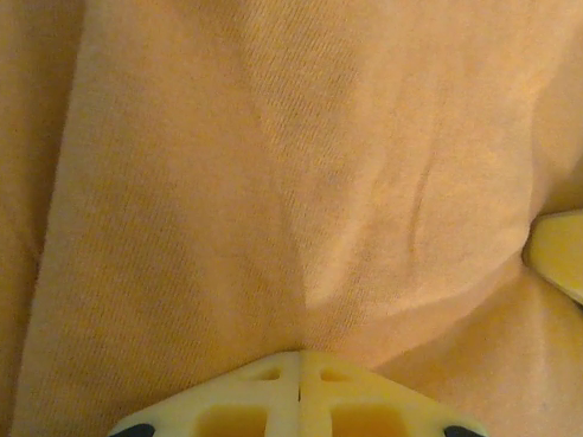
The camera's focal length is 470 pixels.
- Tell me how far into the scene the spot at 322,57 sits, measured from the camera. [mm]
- 78 millimetres
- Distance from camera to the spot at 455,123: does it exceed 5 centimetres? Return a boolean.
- true
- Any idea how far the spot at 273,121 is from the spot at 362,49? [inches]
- 0.8 inches
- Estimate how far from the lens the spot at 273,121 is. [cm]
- 8.0 centimetres
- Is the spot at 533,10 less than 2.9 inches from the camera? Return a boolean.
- false
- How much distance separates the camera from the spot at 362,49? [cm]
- 8.1 centimetres
